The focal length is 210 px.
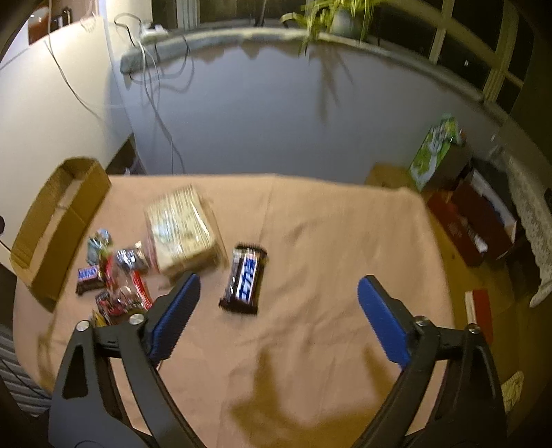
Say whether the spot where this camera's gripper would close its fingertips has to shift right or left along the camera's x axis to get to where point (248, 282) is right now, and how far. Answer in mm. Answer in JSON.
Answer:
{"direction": "left", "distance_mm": 31}

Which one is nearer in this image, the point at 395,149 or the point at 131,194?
the point at 131,194

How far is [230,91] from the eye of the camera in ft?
1.802

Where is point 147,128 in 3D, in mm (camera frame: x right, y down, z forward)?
(-486, -344, 637)

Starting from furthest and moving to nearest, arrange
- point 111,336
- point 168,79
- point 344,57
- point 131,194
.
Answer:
point 168,79, point 344,57, point 131,194, point 111,336

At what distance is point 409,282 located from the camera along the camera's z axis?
0.230 meters

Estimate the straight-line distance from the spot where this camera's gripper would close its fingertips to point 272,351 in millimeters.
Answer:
115

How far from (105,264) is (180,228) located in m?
0.132

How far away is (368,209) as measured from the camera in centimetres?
29.7

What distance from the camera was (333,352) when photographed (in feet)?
0.613

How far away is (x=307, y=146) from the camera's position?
709 millimetres

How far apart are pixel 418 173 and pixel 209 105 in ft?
2.542

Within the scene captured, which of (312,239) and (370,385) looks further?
(312,239)

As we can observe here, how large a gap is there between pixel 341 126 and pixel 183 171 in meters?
0.637

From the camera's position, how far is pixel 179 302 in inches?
3.25

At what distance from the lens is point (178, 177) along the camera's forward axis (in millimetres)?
325

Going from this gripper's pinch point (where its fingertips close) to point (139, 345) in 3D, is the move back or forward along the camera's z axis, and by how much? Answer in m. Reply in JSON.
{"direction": "back", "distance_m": 0.077}

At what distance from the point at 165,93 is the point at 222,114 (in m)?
0.217

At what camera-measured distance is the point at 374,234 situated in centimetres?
27.2

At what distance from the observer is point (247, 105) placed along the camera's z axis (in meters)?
0.589

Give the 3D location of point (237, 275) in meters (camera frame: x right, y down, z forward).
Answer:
(-0.042, 0.058, 0.217)

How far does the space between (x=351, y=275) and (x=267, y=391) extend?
16.3cm

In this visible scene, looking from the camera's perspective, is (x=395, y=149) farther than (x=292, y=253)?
Yes

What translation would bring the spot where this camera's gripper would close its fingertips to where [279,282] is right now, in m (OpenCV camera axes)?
(0.001, 0.034, 0.105)

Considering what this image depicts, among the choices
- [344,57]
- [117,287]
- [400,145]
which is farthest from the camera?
[400,145]

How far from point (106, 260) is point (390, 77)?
2.581ft

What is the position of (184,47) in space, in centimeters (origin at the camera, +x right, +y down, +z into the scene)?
(-26.1, -48.6, 41.1)
